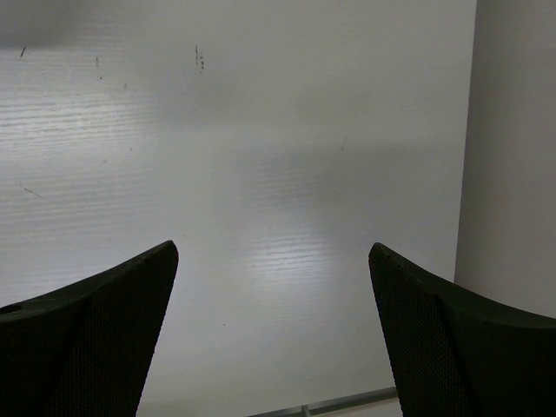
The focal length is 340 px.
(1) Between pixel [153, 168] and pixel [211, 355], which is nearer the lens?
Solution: Pixel [153, 168].
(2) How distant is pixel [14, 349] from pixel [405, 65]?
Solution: 305 mm.
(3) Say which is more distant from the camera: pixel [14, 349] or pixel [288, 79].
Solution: Pixel [288, 79].
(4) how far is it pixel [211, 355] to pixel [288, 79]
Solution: 254 mm.
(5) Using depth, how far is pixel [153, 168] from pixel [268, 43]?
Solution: 131 mm.
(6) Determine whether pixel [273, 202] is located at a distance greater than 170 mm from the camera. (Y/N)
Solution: Y.
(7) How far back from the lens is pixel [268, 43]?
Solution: 259 mm.
